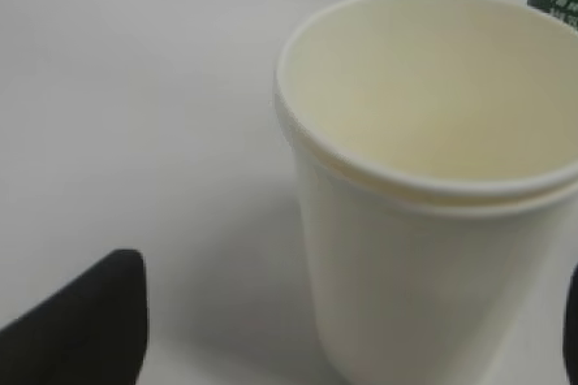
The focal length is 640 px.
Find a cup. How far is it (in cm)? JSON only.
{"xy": [448, 119], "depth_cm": 16.9}
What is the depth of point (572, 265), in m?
0.20
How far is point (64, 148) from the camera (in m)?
0.24
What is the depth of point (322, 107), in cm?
16.6
